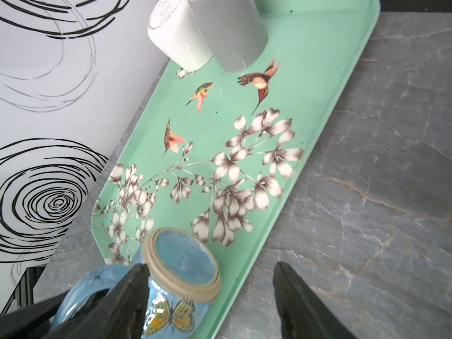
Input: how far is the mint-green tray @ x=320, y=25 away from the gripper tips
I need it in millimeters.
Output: 288 millimetres
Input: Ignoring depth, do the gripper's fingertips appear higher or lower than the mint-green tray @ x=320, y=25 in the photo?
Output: lower
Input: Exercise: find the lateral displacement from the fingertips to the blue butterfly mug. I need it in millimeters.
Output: 21 millimetres left
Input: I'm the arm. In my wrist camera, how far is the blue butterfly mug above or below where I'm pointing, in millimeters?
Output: 80 millimetres down
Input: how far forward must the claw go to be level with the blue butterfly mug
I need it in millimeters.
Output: 46 millimetres
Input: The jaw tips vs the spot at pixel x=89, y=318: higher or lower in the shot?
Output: higher
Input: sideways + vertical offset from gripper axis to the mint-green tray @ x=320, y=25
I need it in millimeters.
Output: 138 millimetres right, 113 millimetres up
